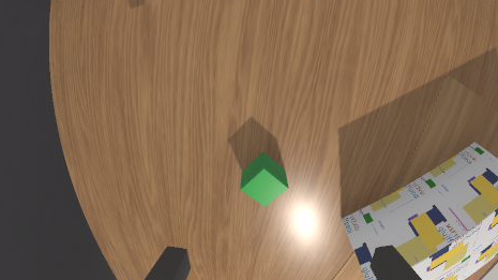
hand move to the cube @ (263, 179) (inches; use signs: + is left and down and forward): (+0.4, -0.6, +3.0)
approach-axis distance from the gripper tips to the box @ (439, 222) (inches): 2.0
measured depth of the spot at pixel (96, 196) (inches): 8.2
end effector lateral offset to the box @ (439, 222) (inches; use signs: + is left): -5.8
